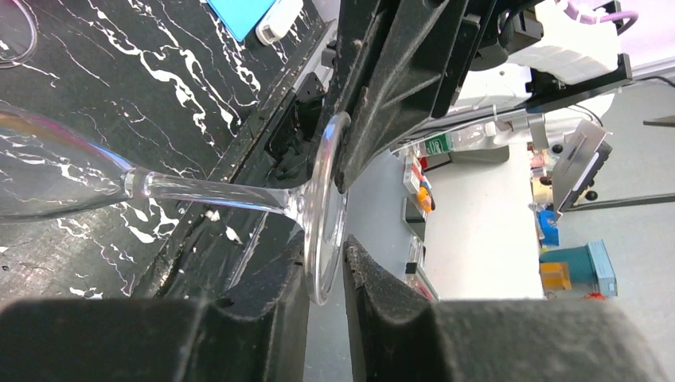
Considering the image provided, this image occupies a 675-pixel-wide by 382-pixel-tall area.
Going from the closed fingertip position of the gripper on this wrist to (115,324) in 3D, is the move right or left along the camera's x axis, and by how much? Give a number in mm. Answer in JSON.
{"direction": "left", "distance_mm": 18}

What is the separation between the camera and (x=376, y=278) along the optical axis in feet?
0.30

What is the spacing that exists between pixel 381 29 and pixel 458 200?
299.1 centimetres

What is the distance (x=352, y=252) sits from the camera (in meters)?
0.11

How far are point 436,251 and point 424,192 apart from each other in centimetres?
191.5

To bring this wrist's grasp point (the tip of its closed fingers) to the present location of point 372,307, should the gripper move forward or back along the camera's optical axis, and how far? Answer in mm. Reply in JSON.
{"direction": "back", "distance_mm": 84}

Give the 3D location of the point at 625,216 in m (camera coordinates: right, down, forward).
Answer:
(2.139, 0.164, 2.470)

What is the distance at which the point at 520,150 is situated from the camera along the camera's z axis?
298.9 centimetres

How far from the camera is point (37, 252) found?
25.4 cm

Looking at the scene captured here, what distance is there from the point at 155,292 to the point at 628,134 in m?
3.60

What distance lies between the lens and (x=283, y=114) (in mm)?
519

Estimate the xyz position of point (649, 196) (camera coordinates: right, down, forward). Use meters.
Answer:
(2.311, 0.019, 2.469)

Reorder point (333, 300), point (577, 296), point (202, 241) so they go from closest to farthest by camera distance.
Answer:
point (202, 241), point (333, 300), point (577, 296)

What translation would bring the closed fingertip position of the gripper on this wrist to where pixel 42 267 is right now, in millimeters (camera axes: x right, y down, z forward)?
(-215, 37, 106)

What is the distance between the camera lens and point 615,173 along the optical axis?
8.826 ft

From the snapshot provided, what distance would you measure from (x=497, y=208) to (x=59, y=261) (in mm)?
2887

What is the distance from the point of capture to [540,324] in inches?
1.25

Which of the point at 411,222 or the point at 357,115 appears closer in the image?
the point at 357,115

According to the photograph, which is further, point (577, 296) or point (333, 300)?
point (577, 296)

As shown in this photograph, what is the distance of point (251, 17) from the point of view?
0.48 metres

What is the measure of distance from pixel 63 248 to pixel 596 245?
2.79 meters

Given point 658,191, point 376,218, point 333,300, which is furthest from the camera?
point 658,191

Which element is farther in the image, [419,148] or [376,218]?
[419,148]

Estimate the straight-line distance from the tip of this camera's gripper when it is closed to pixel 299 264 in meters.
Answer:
0.04

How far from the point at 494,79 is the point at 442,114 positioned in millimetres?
322

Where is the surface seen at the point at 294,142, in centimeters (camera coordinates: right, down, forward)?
(-5.4, -7.8, 51.3)

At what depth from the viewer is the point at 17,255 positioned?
0.24 metres
